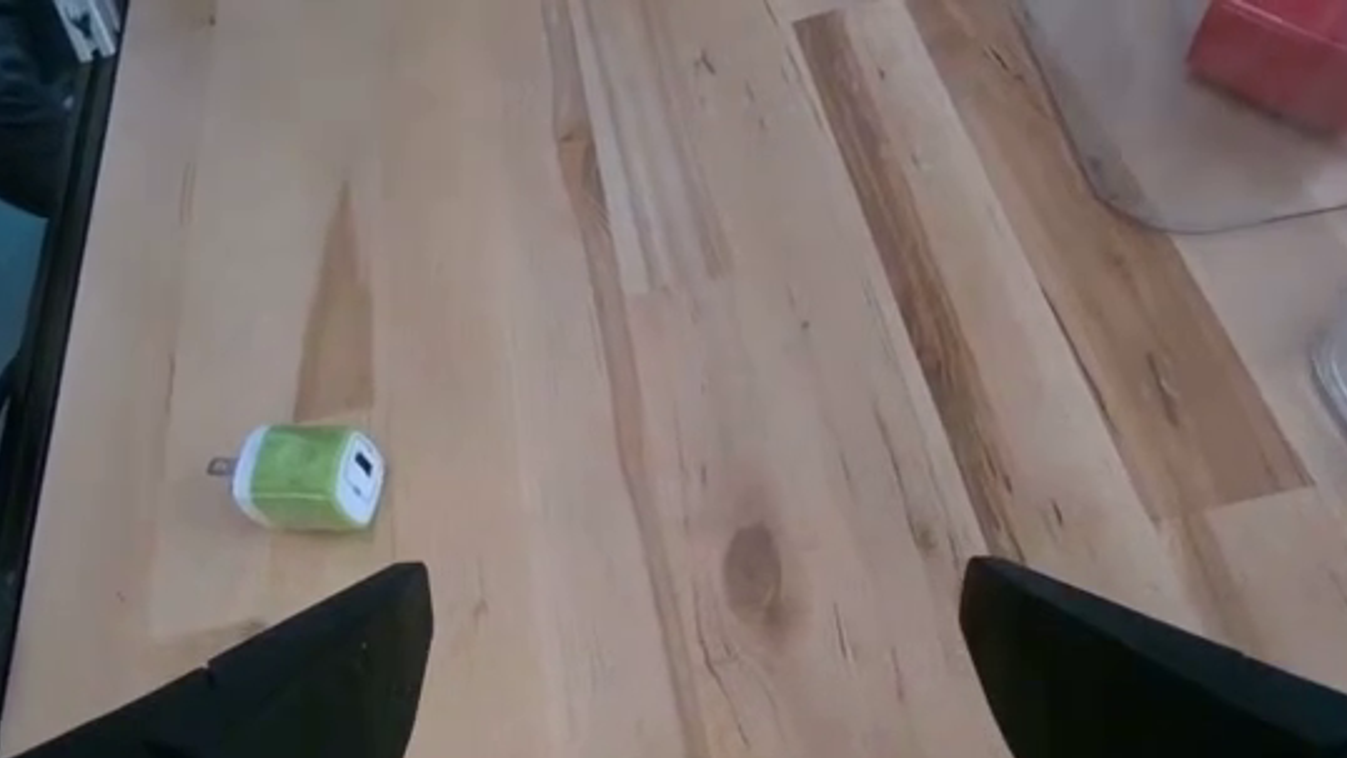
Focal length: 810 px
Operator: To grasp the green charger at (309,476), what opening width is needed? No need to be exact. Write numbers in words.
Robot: forty-five millimetres
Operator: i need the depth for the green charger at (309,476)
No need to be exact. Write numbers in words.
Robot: two hundred forty-six millimetres
